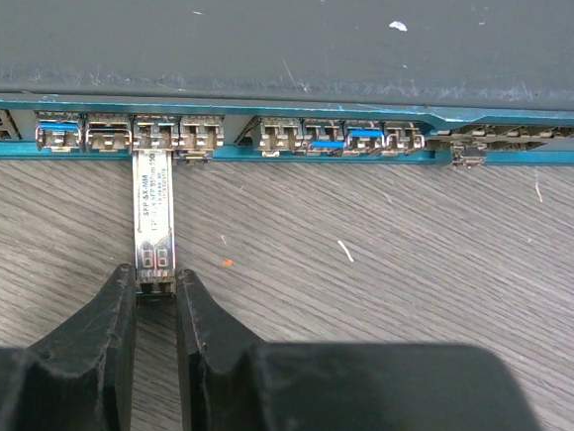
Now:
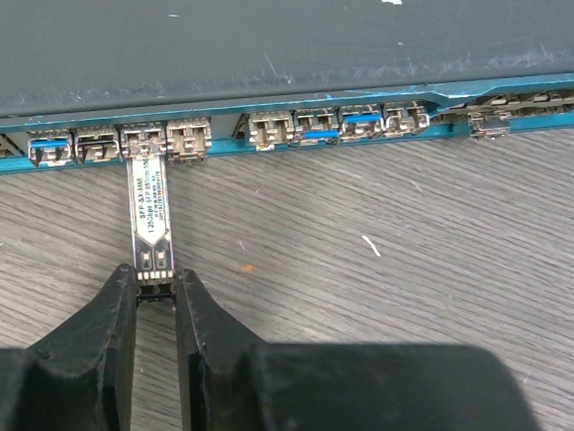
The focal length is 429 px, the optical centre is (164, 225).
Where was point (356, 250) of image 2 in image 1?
[331, 253]
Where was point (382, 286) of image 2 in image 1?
[353, 291]
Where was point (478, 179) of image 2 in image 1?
[442, 198]
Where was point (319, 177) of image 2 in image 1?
[300, 181]
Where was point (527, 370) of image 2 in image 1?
hidden
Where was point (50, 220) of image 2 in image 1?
[29, 196]
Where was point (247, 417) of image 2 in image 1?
on the gripper
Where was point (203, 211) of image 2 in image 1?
[187, 202]
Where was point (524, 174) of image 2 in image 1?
[480, 198]
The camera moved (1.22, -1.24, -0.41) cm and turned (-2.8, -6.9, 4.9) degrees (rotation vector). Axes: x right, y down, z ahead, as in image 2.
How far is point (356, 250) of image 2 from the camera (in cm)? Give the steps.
In image 1: (331, 253)
Lens distortion: small
Corrected for the turn = (331, 253) rotated by (2.8, 6.9, -4.9) degrees = (394, 216)
Shift in x = 394 - 356 = 38 px
Pixels from centre = 394 - 164 = 230 px
Depth = (focal length · move right - pixels from centre · move ahead) / shift = (429 · 1.22 - 230 · (-0.41)) / 38 = (523.38 - (-94.3)) / 38 = 617.68 / 38 = 16.3 cm
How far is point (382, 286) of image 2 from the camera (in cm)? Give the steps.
In image 1: (353, 291)
Lens distortion: small
Corrected for the turn = (353, 291) rotated by (2.8, 6.9, -4.9) degrees = (422, 254)
Shift in x = 422 - 382 = 40 px
Pixels from centre = 422 - 164 = 258 px
Depth = (focal length · move right - pixels from centre · move ahead) / shift = (429 · 1.22 - 258 · (-0.41)) / 40 = (523.38 - (-105.78)) / 40 = 629.16 / 40 = 15.7 cm
